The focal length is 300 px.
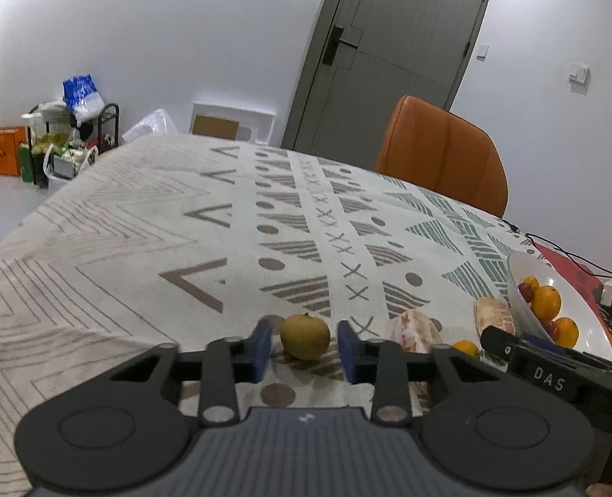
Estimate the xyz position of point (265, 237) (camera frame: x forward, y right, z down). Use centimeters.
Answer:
(23.6, -3.2, -0.9)

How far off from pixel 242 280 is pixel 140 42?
5.587ft

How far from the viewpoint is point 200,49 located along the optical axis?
1215mm

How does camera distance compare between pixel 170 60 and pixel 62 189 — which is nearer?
pixel 62 189

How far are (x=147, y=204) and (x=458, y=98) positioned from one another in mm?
1783

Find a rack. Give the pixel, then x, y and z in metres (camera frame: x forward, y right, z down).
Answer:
(70, 143), at (1.147, -1.272, -0.581)

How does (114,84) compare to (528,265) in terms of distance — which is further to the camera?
(114,84)

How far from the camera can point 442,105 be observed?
1.482 m

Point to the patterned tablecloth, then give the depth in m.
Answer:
(150, 250), 0.188 m

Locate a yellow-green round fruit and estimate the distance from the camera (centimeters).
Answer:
(305, 336), 15.3 centimeters

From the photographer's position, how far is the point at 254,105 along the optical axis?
4.732ft

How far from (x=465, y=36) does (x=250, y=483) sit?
6.511 feet

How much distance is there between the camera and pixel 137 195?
24.2 centimetres

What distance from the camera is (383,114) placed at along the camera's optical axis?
151.6 centimetres

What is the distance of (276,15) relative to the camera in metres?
1.153

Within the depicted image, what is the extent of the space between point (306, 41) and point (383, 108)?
0.568 m

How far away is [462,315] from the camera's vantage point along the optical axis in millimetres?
230

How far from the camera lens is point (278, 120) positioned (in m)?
1.500

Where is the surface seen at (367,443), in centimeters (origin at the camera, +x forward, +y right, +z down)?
(4.8, 1.2, 3.9)

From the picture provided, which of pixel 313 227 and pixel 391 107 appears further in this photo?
pixel 391 107

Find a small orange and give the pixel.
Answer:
(465, 348)
